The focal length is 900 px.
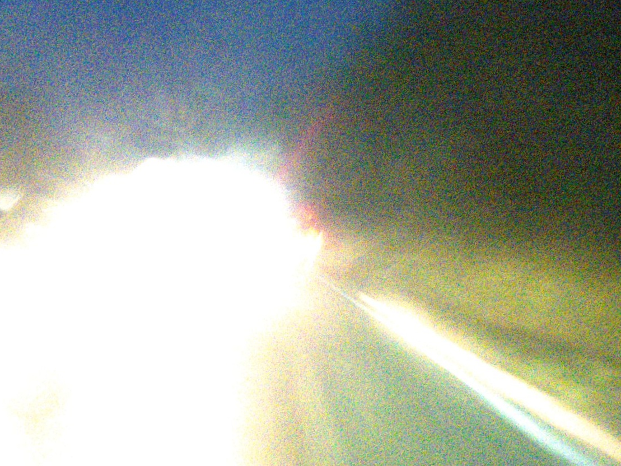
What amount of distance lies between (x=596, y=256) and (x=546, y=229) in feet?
17.4

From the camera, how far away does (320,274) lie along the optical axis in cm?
2705

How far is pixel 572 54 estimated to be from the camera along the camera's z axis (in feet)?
71.8

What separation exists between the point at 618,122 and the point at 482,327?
7974 mm

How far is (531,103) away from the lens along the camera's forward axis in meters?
25.1

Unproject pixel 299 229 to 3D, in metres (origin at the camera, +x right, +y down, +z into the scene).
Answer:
(-0.34, -0.10, 26.97)

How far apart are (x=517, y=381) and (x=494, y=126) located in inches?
717

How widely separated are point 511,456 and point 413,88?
2983 centimetres

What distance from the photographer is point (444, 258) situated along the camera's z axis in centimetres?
2331

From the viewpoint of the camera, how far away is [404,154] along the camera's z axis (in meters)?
43.3

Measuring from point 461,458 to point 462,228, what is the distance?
2124 cm

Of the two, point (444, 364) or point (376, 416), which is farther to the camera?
point (444, 364)

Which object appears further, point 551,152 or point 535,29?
point 535,29

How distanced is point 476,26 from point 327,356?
1777 centimetres

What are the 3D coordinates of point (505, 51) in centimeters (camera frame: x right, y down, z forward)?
(508, -449, 2362)

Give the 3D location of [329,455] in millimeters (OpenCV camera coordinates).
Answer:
(137, 1518, 6499)

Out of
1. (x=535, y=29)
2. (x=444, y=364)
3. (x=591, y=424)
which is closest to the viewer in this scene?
(x=591, y=424)

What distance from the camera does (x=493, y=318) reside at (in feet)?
47.6

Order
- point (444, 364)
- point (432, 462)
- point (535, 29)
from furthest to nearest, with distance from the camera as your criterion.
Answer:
point (535, 29), point (444, 364), point (432, 462)

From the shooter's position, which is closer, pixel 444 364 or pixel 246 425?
pixel 246 425

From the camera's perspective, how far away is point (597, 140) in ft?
64.9

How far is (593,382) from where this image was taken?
26.0ft

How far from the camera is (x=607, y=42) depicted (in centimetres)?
1868
